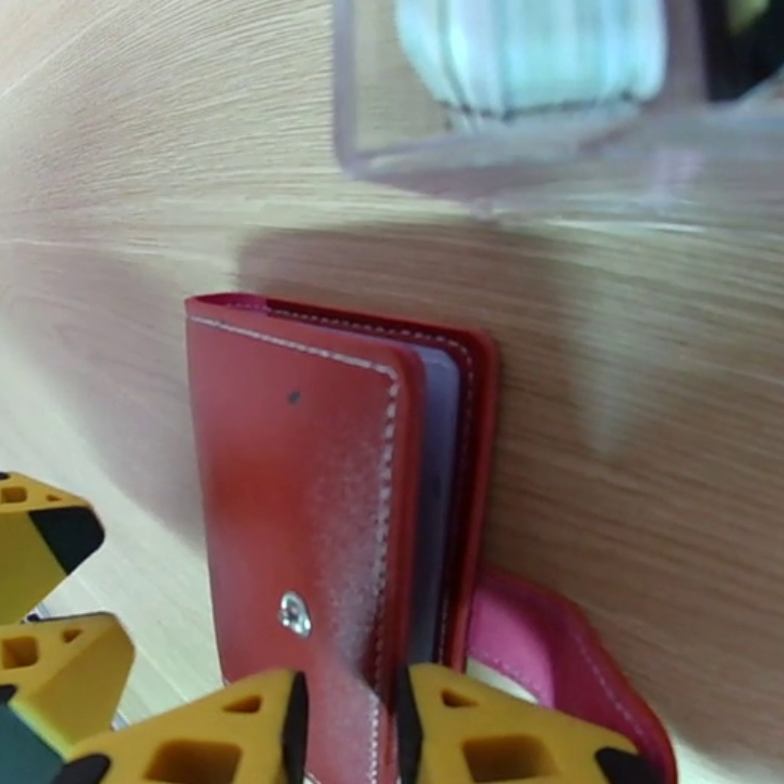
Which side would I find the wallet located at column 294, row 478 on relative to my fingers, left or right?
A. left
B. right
A. left
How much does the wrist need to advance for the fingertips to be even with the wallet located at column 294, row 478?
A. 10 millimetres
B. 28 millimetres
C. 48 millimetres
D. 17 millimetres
B. 28 millimetres
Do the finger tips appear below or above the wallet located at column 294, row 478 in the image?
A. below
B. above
A. below
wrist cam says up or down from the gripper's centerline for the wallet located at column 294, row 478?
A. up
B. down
A. up
